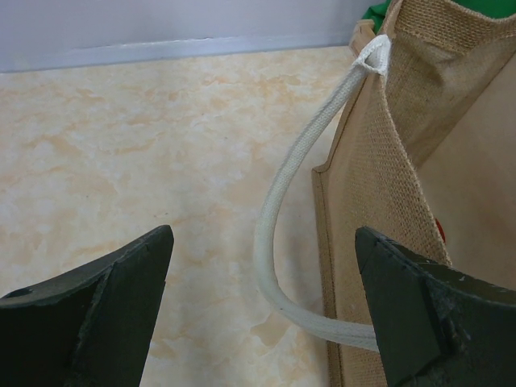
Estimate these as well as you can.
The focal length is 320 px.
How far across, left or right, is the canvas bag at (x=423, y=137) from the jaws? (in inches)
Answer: right 6.6 inches
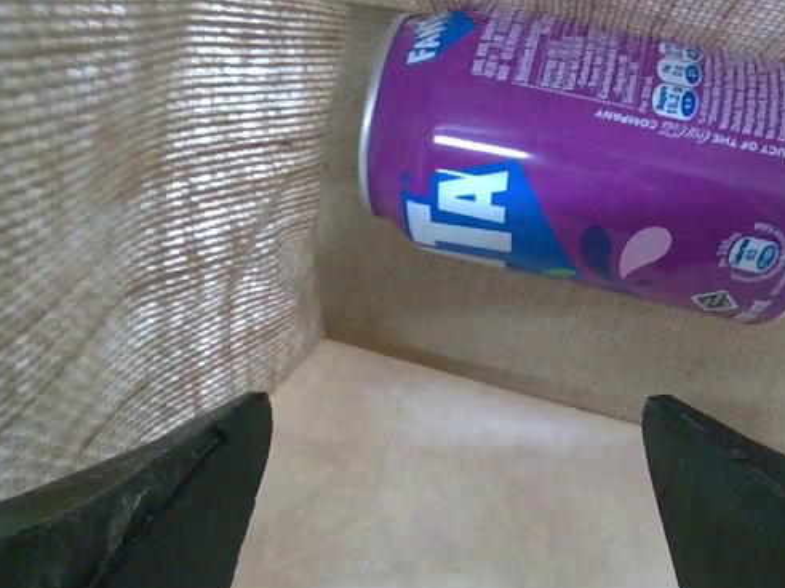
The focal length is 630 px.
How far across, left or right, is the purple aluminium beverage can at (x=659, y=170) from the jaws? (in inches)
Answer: right 1.8 inches
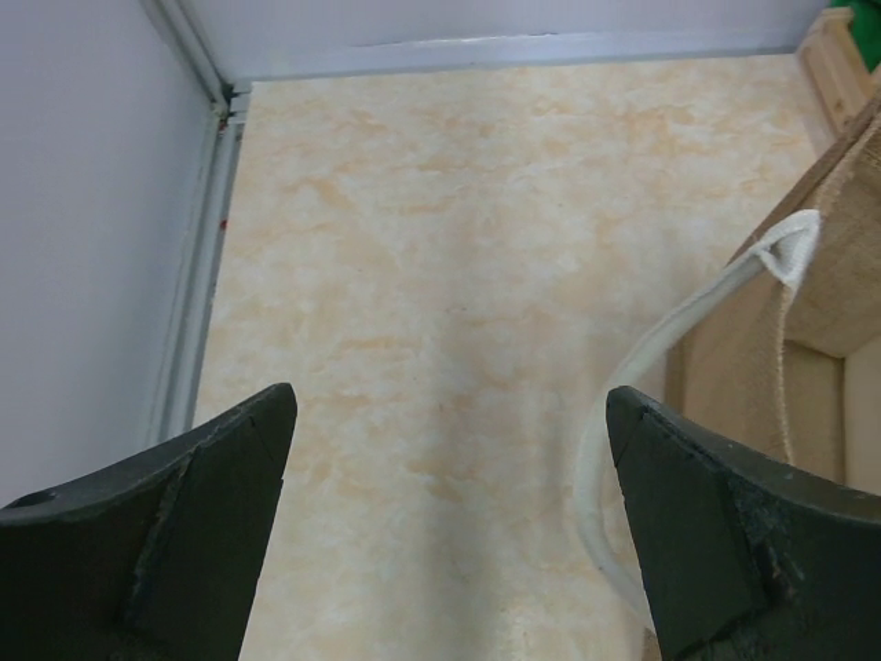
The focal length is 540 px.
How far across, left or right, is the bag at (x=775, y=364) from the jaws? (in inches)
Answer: right 4.8 inches
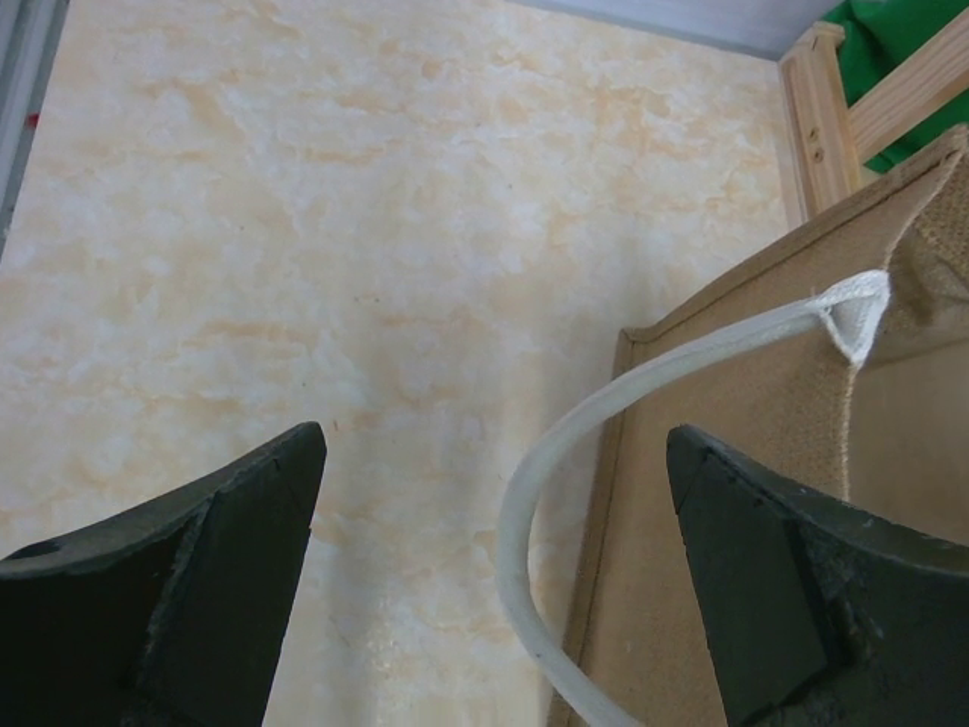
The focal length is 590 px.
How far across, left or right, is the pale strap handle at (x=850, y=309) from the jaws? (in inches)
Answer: right 4.4 inches
